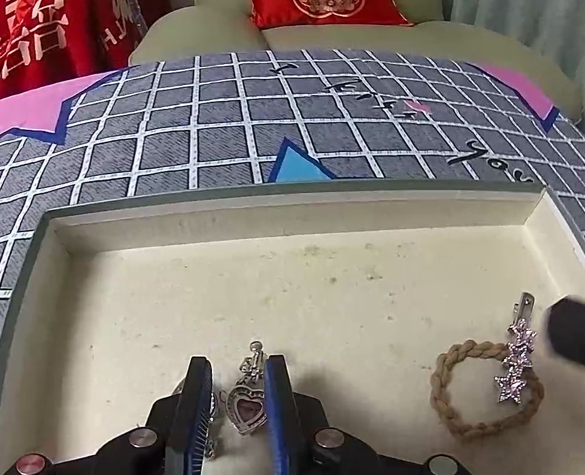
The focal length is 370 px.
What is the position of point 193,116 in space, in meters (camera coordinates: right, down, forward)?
(-0.074, -0.096, 0.270)

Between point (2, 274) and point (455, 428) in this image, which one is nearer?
point (455, 428)

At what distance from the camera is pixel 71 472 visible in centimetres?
5.8

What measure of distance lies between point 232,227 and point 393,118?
0.183 metres

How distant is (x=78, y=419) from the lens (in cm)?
11.8

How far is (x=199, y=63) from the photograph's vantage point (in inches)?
13.70

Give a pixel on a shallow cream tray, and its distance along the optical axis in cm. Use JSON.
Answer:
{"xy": [295, 217], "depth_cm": 18.3}

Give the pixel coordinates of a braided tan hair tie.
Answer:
[451,414]

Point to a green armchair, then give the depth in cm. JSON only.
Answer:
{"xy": [355, 37], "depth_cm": 73.0}

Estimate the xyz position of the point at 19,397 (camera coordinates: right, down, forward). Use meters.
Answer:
(-0.105, 0.061, 0.105)

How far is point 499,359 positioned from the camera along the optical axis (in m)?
0.149

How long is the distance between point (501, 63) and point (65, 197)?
86.4 centimetres

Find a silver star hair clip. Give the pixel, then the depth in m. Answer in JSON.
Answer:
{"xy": [517, 361], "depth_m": 0.140}

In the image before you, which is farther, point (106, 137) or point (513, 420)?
point (106, 137)

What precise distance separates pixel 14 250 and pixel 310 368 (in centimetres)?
18.2

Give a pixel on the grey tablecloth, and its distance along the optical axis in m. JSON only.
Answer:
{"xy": [175, 151], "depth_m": 0.240}

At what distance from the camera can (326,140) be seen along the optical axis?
25.7cm

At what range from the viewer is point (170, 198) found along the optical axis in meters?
0.165

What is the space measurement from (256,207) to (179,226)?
38 millimetres

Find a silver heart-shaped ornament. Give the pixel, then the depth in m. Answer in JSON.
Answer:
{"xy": [247, 405], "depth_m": 0.128}

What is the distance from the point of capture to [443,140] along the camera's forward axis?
0.275 m

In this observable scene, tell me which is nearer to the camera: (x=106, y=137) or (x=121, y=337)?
(x=121, y=337)

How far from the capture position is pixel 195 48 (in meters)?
0.522
